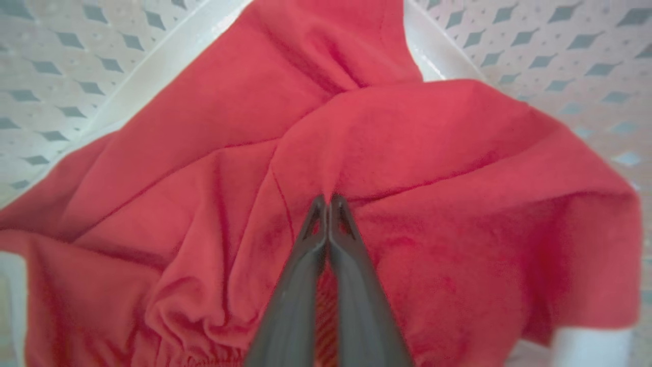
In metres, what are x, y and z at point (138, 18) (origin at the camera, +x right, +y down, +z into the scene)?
(-0.086, -0.080, 0.106)

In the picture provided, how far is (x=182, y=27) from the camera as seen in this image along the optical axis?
121mm

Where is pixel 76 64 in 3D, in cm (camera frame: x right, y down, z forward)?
(-10.9, -5.6, 9.9)

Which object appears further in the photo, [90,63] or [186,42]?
[186,42]

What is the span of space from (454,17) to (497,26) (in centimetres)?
2.1

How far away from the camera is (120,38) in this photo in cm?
10.6

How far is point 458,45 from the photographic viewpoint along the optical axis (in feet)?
0.405

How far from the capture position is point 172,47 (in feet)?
0.403

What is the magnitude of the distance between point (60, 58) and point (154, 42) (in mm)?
40

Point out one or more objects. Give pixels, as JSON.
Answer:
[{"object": "red clothing", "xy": [433, 153]}]

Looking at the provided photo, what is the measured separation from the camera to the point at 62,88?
101mm

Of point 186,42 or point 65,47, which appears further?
point 186,42

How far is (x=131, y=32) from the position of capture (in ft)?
0.354

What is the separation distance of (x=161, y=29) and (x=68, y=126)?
6.6 centimetres

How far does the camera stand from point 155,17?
11.0cm

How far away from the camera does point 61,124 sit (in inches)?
4.35

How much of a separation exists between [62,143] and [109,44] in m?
0.056
